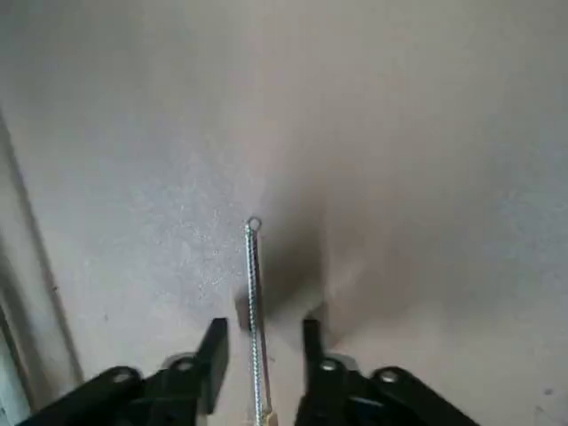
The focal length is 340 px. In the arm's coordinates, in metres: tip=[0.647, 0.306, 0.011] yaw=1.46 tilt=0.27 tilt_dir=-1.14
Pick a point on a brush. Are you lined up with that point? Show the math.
Brush: at (252, 266)
Going straight down, the gripper lands at: (269, 327)
Error right in the image: about -0.007 m
Error up in the image: about 0.030 m
Image right, in the arm's axes = (cos(yaw), sin(yaw)) = (cos(1.46), sin(1.46)) = (0.111, 0.994)
Image up, in the arm's axes = (-sin(yaw), cos(yaw)) = (-0.994, 0.111)
Move = error right * image right + error up * image up = -0.007 * (0.111, 0.994) + 0.030 * (-0.994, 0.111) = (-0.031, -0.004) m
Goal = tip + move = (0.647, 0.306) + (-0.031, -0.004) = (0.616, 0.302) m
Length of the move = sqrt((-0.031)^2 + (-0.004)^2) = 0.031 m
Lined up (within 0.02 m)? 0.031 >= 0.02, so no
